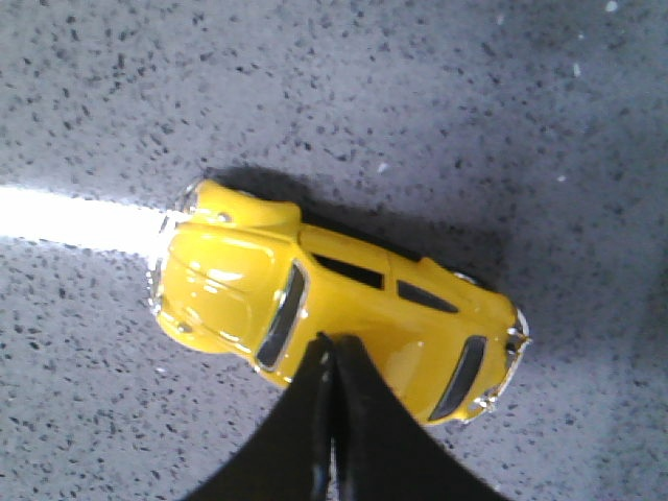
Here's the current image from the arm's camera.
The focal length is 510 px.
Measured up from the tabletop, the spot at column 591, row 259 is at 0.000 metres.
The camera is 0.156 metres above the tabletop.
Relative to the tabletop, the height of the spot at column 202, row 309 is 0.030 metres.
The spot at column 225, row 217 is 0.024 metres above the tabletop.
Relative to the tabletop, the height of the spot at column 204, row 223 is 0.024 metres.
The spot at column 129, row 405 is 0.000 metres above the tabletop.
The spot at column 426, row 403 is 0.038 metres above the tabletop.
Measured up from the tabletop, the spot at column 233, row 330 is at 0.033 metres.
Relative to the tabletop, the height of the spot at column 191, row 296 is 0.029 metres.
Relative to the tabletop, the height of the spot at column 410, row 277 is 0.026 metres.
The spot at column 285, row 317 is 0.037 metres above the tabletop.
